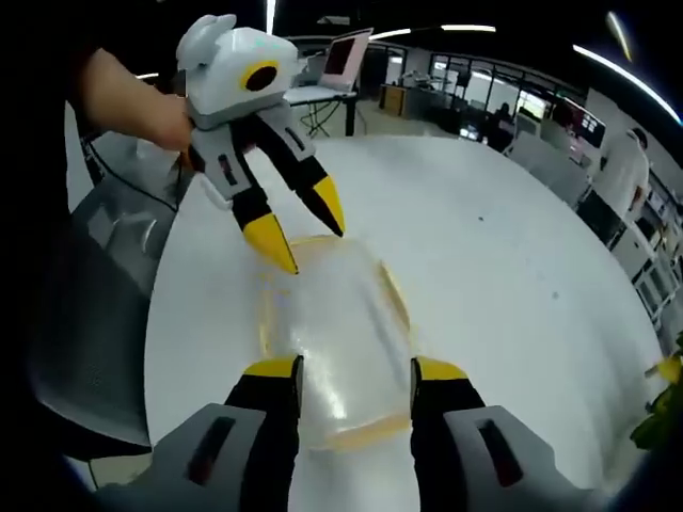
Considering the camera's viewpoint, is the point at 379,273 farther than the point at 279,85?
Yes

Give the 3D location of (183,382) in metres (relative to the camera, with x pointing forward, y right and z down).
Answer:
(0.170, -0.182, 0.134)

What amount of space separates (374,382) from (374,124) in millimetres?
4209

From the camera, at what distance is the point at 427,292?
0.272 m

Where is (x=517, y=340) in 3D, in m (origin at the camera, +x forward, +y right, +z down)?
(0.221, 0.218, 0.105)

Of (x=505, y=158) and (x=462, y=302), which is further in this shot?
(x=505, y=158)

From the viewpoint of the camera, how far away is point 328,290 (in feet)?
0.878

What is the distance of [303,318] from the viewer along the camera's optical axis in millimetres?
242

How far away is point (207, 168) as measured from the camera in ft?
0.398

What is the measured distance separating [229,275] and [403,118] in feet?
16.644

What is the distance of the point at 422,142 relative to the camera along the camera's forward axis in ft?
2.324

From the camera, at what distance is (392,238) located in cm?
33.6

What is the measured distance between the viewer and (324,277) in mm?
281

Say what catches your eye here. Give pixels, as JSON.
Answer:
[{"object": "grey chair", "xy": [101, 309]}]

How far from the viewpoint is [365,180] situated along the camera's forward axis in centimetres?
45.9

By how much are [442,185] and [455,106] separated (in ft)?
16.445

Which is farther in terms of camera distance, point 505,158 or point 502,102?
point 502,102

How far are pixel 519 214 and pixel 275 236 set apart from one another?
1.812 feet
